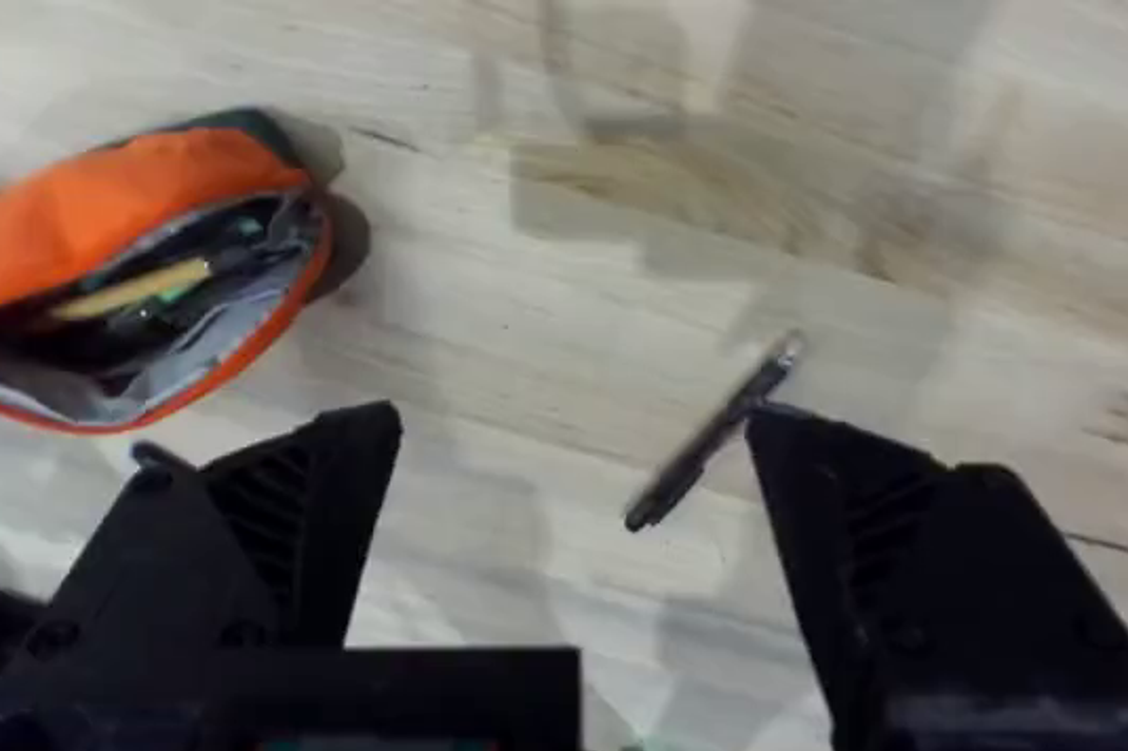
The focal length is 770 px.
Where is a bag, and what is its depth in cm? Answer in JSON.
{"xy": [159, 214], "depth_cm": 28.1}
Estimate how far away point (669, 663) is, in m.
0.484
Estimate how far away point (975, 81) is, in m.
0.299
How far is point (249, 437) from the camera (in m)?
0.438
